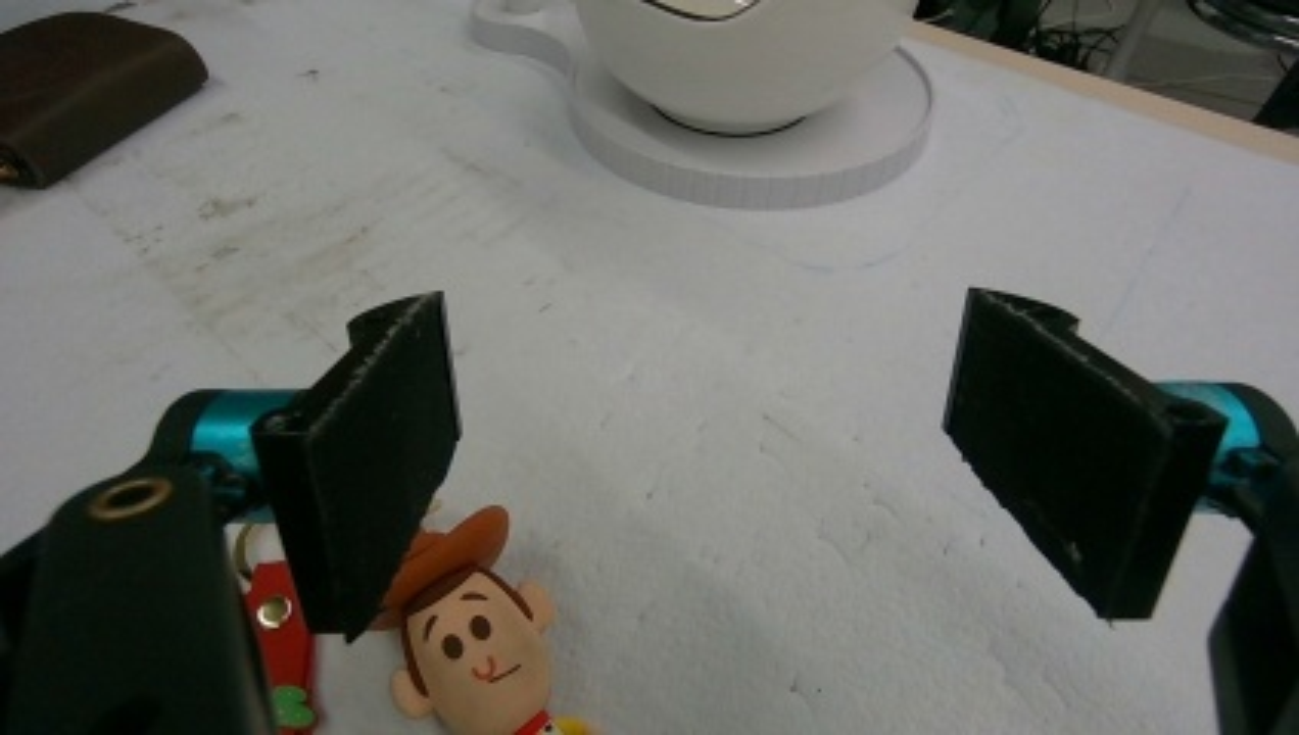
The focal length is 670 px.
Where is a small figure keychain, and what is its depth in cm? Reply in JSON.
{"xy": [470, 623], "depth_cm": 12.9}
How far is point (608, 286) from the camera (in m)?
0.23
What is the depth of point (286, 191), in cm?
27.1
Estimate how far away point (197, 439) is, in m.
0.08
